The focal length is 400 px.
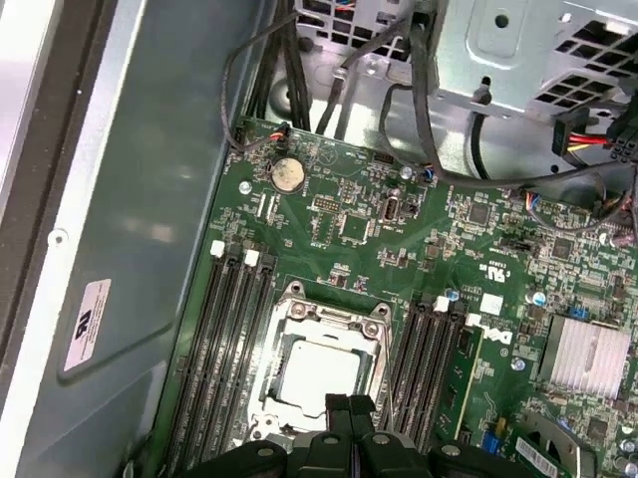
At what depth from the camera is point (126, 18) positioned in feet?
0.318

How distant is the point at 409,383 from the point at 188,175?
0.578ft

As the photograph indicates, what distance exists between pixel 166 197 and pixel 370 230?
124 millimetres

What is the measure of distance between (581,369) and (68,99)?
0.288 metres

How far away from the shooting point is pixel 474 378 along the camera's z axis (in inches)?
9.79

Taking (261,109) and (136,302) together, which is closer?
(136,302)

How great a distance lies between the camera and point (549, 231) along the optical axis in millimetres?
251

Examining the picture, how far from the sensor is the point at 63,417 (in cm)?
13.4

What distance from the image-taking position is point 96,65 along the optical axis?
3.78 inches

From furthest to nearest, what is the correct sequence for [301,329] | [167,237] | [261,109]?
[261,109]
[301,329]
[167,237]

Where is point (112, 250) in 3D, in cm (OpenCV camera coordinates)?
(-7.2, 0.2, 13.7)

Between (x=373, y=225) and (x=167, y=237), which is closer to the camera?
(x=167, y=237)

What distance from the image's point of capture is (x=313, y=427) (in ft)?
0.779

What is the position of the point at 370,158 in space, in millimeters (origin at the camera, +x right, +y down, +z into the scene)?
(33, -54, 248)

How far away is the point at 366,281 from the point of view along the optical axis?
9.72 inches

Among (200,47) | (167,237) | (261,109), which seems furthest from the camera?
(261,109)

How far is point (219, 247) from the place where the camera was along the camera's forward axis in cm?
22.7

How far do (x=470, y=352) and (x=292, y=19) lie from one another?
8.88 inches

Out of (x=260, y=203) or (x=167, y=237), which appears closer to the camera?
(x=167, y=237)

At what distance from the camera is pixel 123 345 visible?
0.552 ft

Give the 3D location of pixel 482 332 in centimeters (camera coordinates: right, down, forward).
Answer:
(9.0, 4.8, 21.5)

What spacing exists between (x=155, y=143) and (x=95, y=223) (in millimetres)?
42

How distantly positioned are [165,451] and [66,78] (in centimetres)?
22.5
